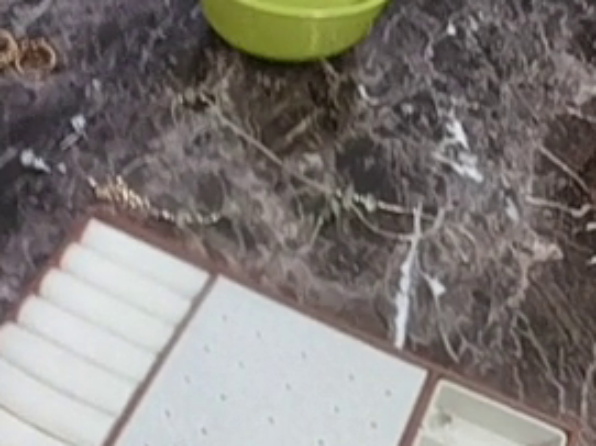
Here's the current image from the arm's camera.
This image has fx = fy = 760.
farther from lens, the point at column 262, row 113 or the point at column 256, row 269: The point at column 262, row 113
the point at column 234, row 7 depth value: 0.36 metres
farthest of the point at column 80, row 363 and the point at column 500, row 302: The point at column 500, row 302
the point at column 302, row 416 observed depth: 0.26 metres
